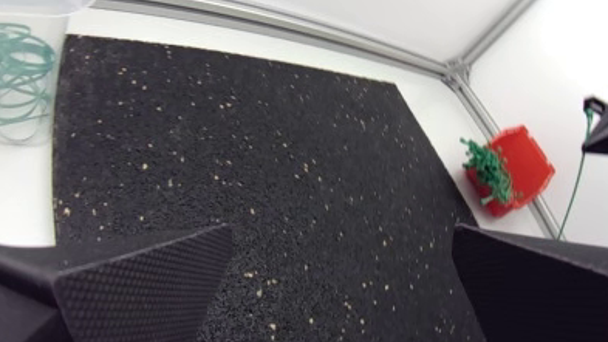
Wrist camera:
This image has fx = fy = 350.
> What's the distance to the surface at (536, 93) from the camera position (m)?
~0.779 m
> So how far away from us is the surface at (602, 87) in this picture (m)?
~0.625 m
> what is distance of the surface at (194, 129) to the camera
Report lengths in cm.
~36.0 cm
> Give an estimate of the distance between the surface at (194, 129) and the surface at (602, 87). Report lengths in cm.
~91.4 cm
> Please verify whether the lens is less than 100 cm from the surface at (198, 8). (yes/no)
Yes
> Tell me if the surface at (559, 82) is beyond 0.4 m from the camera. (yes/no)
Yes
